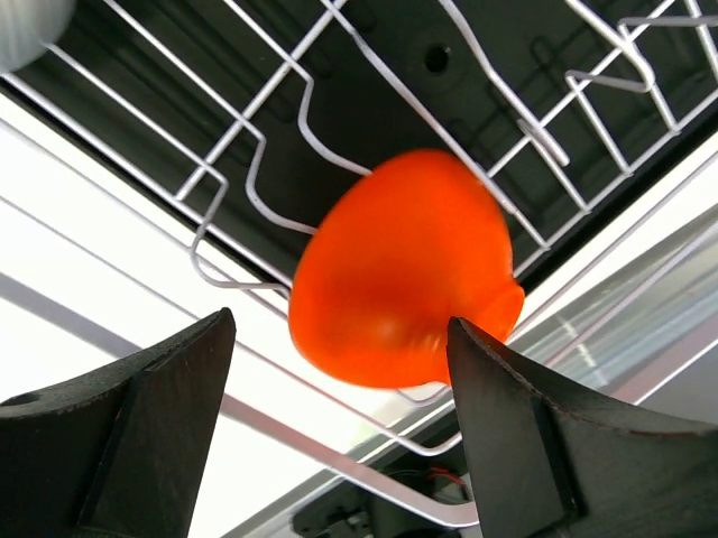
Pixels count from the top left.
* **viewer distance to the point at [493, 454]:** 4 inches.
* **camera depth of the point at [599, 346]:** 15 inches.
* **spatial distance the point at [336, 326] to the point at [637, 25]:** 8 inches.
* **estimated depth of the point at [600, 39]:** 9 inches.
* **spatial distance the point at [444, 454] to the point at [493, 454]:** 13 inches.
* **the point at [425, 250] depth value:** 6 inches.
* **Euclidean distance the point at [599, 346] to the point at [600, 39]:** 10 inches.
